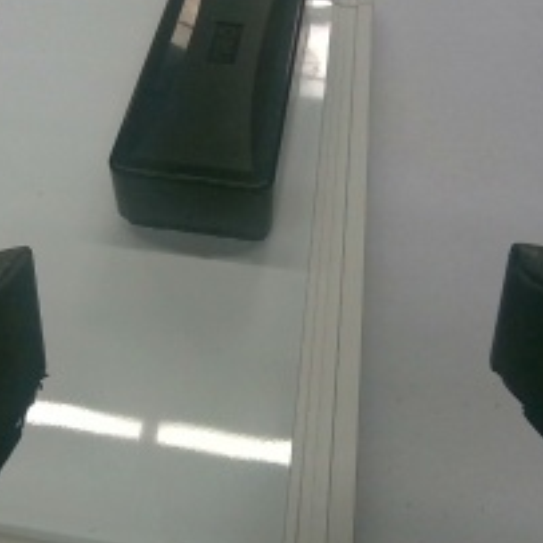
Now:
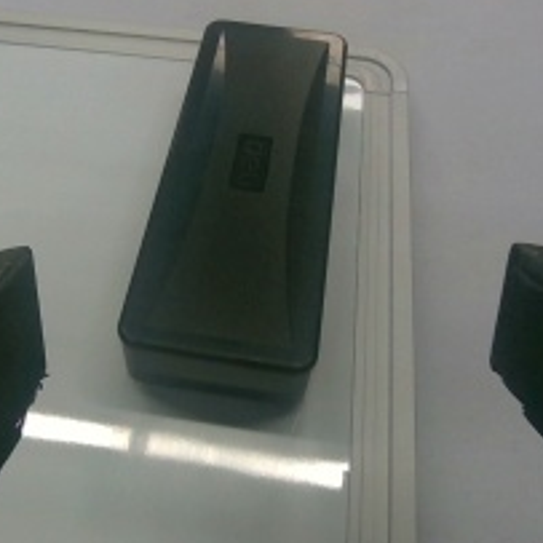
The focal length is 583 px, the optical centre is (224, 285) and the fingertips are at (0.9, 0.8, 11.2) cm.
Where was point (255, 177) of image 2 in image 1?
[227, 53]
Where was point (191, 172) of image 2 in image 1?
[173, 49]
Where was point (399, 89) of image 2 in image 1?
[365, 0]
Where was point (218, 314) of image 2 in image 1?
[192, 147]
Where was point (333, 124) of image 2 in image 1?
[296, 14]
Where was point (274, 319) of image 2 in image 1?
[239, 149]
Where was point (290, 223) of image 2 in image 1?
[256, 86]
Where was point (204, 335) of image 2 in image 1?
[181, 162]
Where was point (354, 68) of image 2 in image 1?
out of view
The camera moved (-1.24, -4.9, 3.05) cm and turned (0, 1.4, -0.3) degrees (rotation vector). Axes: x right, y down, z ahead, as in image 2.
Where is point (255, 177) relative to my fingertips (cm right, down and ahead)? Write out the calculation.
In image 1: (227, 53)
Lens distortion: small
With the camera's turn undone = (227, 53) rotated by (0, -1.4, 0.3) degrees = (214, 53)
Parallax in y = 53 - 177 = -124 px
Pixels from centre = 53 - 285 = -232 px
Depth = (focal length · move down - pixels from centre · move ahead) / parallax = (583 · (-4.9) - (-232) · 3.05) / (-124) = (-2856.7 - (-707.6)) / (-124) = -2149.1 / (-124) = 17.3 cm
Right of the camera = (x - centre x) · depth / focal length = (255 - 224) · 17.3 / 583 = 0.9 cm
Down from the camera = (y - centre y) · depth / focal length = (177 - 285) · 17.3 / 583 = -3.2 cm
From the fingertips = (right, down, depth) - fingertips = (0.9, -3.2, 17.3) - (0.9, 0.8, 11.2) = (0.0, -4.0, 6.1) cm
Would the fingertips close on that exact spot? no
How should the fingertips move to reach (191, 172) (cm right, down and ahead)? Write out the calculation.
In image 1: (173, 49)
Lens distortion: small
With the camera's turn undone = (173, 49) rotated by (0, -1.4, 0.3) degrees = (160, 48)
Parallax in y = 48 - 172 = -124 px
Pixels from centre = 48 - 285 = -237 px
Depth = (focal length · move down - pixels from centre · move ahead) / parallax = (583 · (-4.9) - (-237) · 3.05) / (-124) = (-2856.7 - (-722.85)) / (-124) = -2133.85 / (-124) = 17.2 cm
Right of the camera = (x - centre x) · depth / focal length = (191 - 224) · 17.2 / 583 = -1.0 cm
Down from the camera = (y - centre y) · depth / focal length = (172 - 285) · 17.2 / 583 = -3.3 cm
From the fingertips = (right, down, depth) - fingertips = (-1.0, -3.3, 17.2) - (0.9, 0.8, 11.2) = (-1.9, -4.1, 6.0) cm
Would the fingertips close on that exact spot? no
